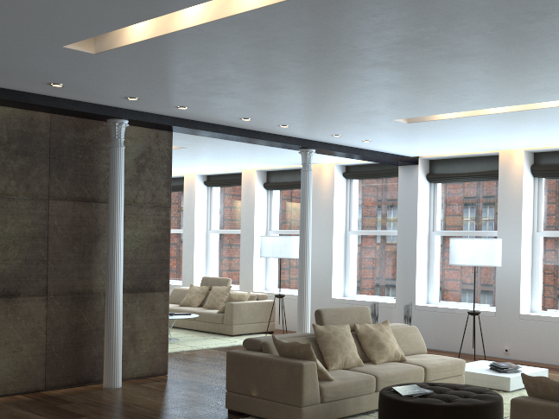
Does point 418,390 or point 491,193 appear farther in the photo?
point 491,193

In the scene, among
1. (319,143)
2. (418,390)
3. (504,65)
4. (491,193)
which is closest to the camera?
(504,65)

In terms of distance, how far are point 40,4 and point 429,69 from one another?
9.51ft

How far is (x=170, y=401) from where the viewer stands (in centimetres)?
766

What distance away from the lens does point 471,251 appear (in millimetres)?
9859

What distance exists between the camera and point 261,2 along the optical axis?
465 centimetres

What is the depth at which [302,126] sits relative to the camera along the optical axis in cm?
919

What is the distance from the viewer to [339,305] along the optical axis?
42.9 ft

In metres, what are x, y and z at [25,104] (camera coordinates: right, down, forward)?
(-2.45, -1.01, 7.70)

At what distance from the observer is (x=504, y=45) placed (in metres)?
5.24

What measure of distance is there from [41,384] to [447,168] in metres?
6.86

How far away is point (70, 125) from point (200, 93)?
1794mm

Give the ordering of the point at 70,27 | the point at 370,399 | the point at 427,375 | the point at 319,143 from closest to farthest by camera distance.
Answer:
1. the point at 70,27
2. the point at 370,399
3. the point at 427,375
4. the point at 319,143

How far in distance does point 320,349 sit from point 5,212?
3.42 m

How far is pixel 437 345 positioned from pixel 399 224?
203 cm

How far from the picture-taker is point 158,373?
9.09 meters

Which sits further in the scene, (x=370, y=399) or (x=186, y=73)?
(x=370, y=399)

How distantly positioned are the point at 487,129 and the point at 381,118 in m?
1.40

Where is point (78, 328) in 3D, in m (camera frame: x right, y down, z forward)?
(-2.16, 1.29, 8.40)

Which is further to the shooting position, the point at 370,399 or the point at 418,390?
the point at 370,399

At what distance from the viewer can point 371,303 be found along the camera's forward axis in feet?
41.2

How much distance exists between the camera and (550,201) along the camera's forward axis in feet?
35.3

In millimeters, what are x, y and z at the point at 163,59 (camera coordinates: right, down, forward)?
(-884, -1152, 6055)
